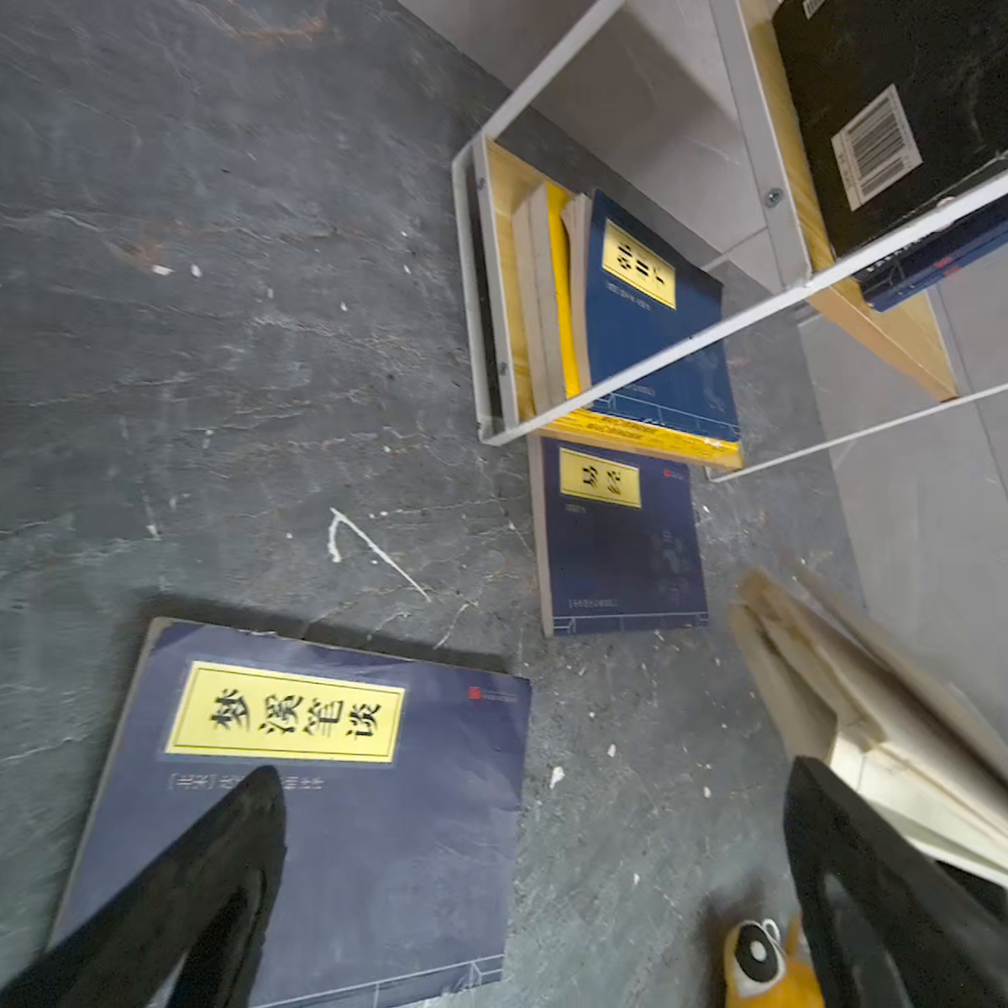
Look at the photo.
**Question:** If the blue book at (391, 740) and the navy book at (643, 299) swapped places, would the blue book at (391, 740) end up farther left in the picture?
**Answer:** no

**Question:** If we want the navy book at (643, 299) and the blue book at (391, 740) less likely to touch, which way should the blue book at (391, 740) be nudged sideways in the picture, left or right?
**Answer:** left

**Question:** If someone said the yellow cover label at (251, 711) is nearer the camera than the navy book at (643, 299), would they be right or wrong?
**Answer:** right

